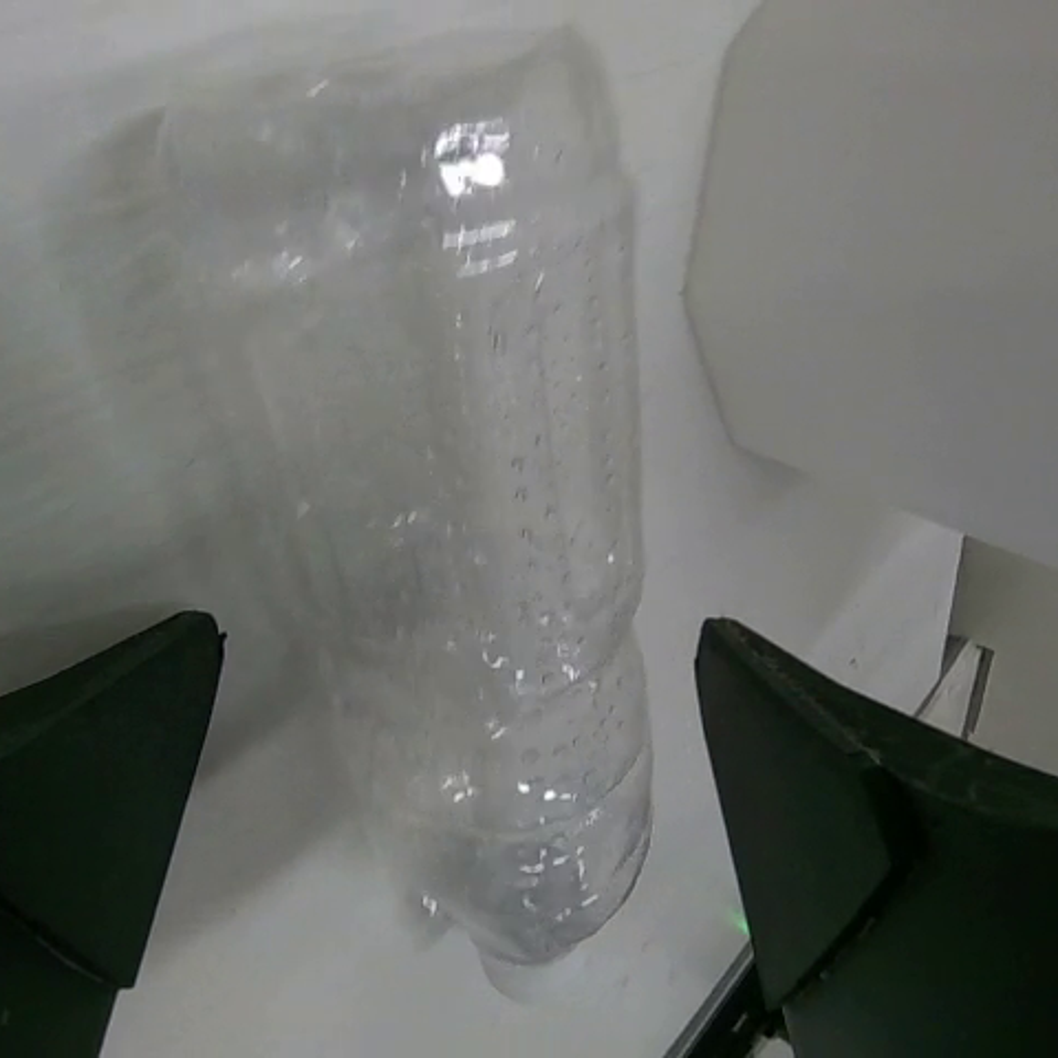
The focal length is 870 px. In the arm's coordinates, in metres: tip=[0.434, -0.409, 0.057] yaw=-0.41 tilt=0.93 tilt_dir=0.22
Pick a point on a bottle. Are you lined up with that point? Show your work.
Bottle: at (404, 221)
Going straight down, the gripper lands at: (336, 579)
Offset right in the image ≈ 0.018 m
Offset up in the image ≈ 0.066 m
Image right, in the arm's axes = (cos(yaw), sin(yaw)) = (cos(-0.41), sin(-0.41)) = (0.917, -0.399)
Image up, in the arm's axes = (-sin(yaw), cos(yaw)) = (0.399, 0.917)
Move = offset right * image right + offset up * image up = 0.018 * (0.917, -0.399) + 0.066 * (0.399, 0.917) = (0.043, 0.053) m
New position = tip + move = (0.434, -0.409) + (0.043, 0.053) = (0.477, -0.356) m
Length of the move = sqrt(0.043^2 + 0.053^2) = 0.068 m
Lined up (within 0.02 m)? 0.068 >= 0.02, so no
